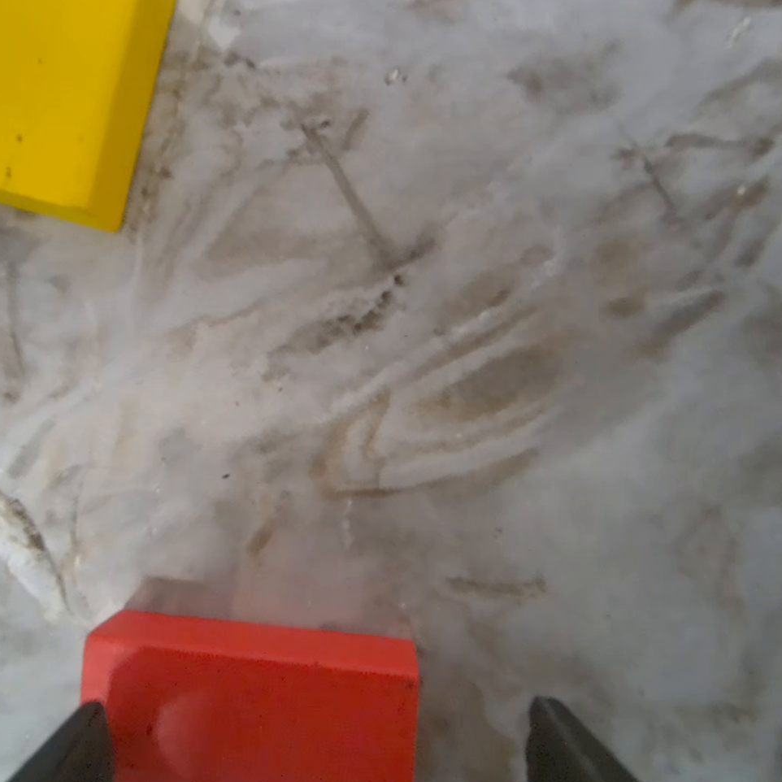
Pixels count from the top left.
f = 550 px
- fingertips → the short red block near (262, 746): 1 centimeter
